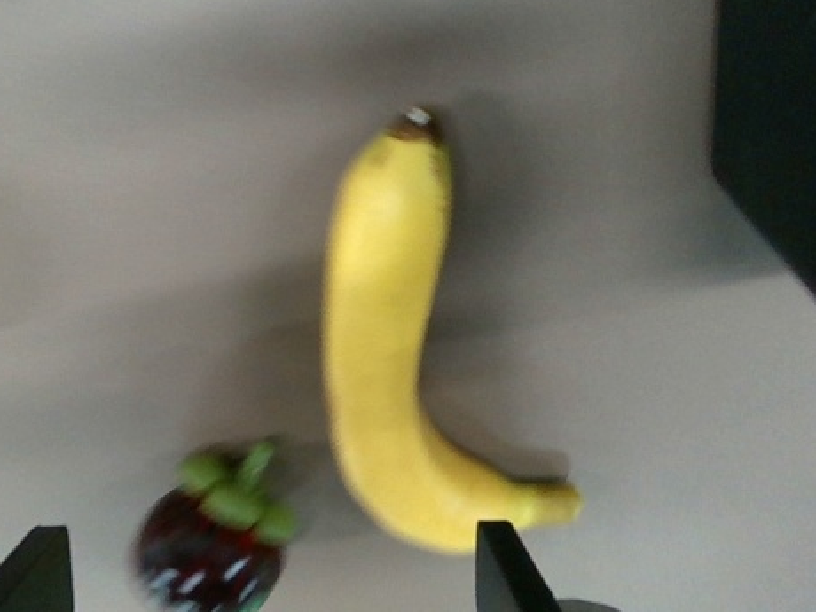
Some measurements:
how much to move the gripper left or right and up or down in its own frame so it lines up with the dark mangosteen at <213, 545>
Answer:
3.1cm left; 5.0cm down
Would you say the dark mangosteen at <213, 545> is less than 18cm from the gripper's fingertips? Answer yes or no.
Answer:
yes
